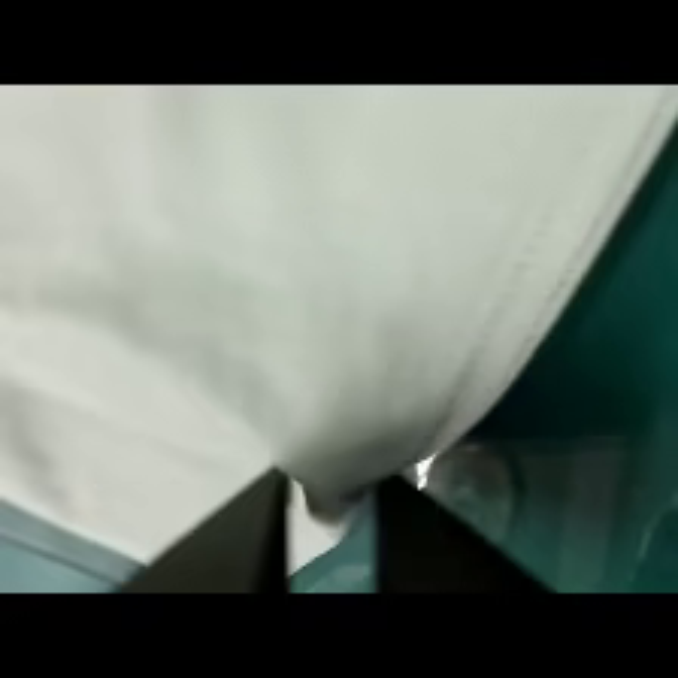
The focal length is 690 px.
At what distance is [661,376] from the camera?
4.59 inches

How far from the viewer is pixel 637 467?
0.427 feet

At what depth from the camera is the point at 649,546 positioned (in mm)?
140

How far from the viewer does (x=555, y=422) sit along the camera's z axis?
0.13 meters

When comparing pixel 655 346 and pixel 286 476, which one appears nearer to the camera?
pixel 655 346

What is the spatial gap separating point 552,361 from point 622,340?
1.3 centimetres

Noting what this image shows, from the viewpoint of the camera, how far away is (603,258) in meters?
0.11

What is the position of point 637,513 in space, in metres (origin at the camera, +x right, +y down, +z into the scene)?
(0.067, 0.027, 0.137)

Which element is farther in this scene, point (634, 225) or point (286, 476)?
point (286, 476)

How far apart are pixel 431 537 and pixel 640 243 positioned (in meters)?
0.06

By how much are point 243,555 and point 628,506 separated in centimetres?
7.7

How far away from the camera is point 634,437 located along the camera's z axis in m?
0.13

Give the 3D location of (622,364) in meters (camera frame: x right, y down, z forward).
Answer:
(0.056, -0.002, 0.119)

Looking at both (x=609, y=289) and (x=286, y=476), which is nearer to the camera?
(x=609, y=289)

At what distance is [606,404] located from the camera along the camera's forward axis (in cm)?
12.5

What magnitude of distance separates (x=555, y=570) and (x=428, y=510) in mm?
43

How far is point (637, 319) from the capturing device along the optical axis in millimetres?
112

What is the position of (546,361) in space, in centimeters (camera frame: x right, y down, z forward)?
(4.5, -0.3, 12.5)

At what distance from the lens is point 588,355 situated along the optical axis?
0.12 meters
